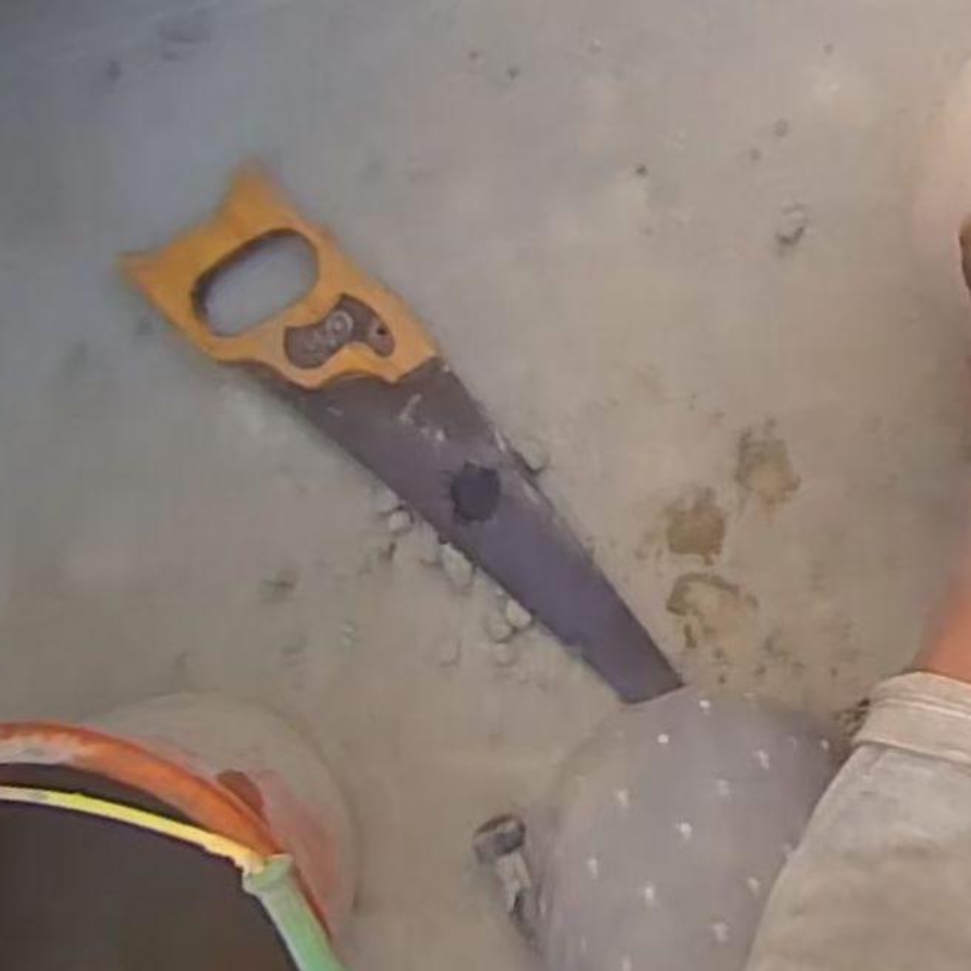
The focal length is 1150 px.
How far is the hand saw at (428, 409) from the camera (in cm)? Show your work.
Edges: (191, 224), (681, 683)
Physical size ~ 36.8 cm
Size in the image = sqrt((681 - 191)**2 + (683 - 224)**2) = 671 px
Depth = focal length * physical size / size in the image = 1150 * 36.8 / 671 = 63.1 cm
